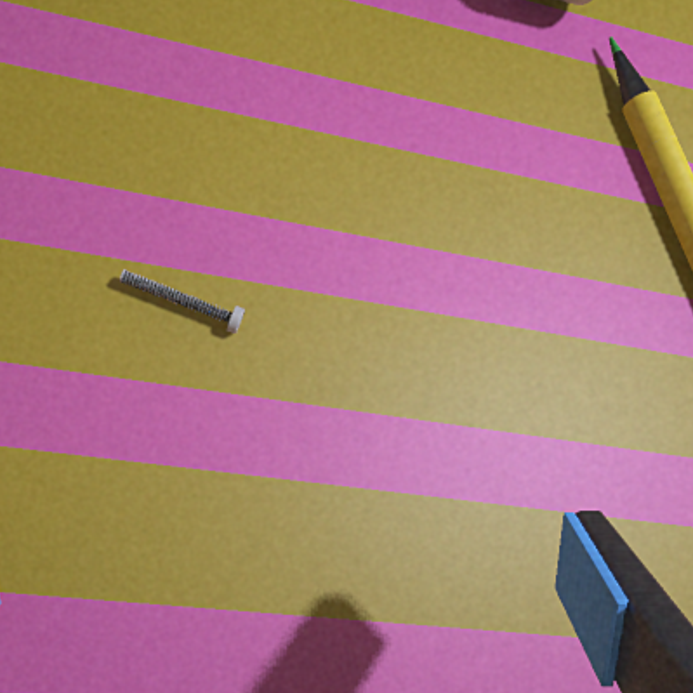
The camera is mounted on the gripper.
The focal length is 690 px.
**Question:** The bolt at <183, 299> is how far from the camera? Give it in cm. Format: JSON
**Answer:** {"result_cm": 14.5}

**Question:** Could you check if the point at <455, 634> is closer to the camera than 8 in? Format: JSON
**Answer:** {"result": true}

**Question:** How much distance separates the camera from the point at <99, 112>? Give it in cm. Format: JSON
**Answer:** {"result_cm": 15.9}

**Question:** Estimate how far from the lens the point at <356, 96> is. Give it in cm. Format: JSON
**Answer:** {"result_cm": 17.9}

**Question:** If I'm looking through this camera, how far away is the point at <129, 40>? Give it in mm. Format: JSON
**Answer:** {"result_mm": 168}

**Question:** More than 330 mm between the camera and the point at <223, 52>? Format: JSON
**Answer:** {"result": false}

